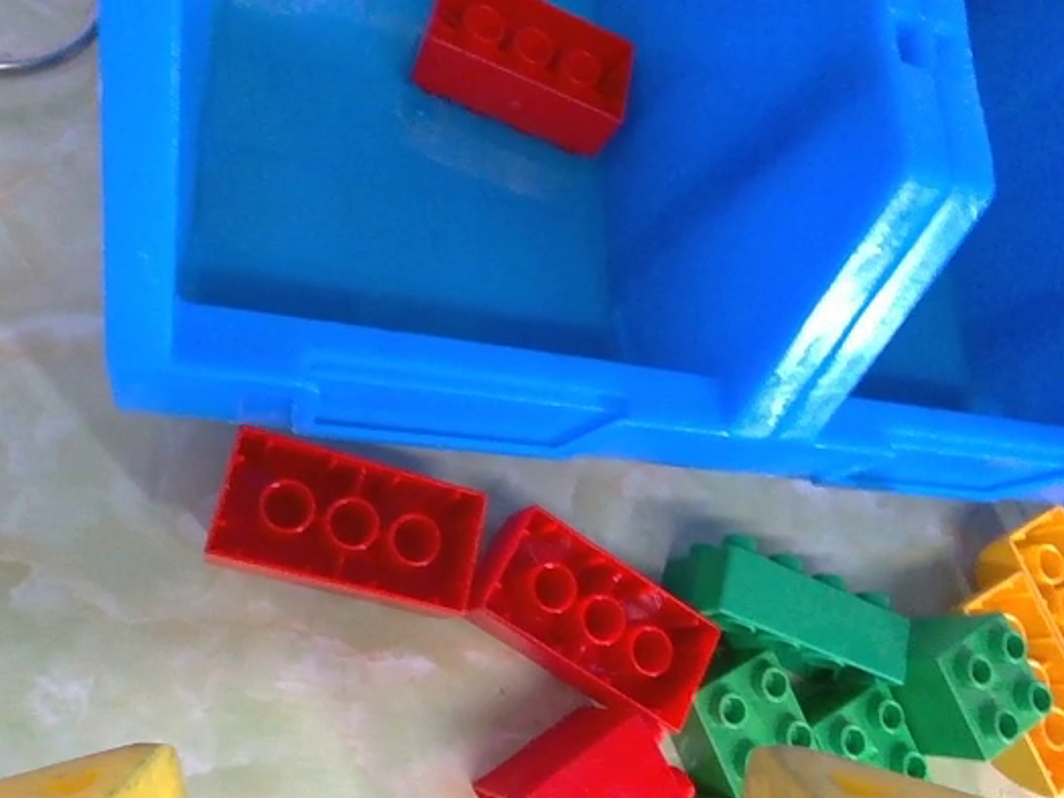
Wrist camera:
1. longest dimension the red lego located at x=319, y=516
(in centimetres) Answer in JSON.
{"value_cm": 6.4}
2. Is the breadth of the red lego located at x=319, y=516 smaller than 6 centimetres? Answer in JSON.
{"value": true}
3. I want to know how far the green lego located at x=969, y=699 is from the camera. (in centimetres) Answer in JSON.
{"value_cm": 22.1}
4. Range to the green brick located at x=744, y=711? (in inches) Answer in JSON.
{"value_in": 8.5}
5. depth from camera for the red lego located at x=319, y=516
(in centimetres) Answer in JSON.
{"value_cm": 19.7}
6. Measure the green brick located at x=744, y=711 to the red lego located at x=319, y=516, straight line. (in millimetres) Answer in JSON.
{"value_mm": 125}
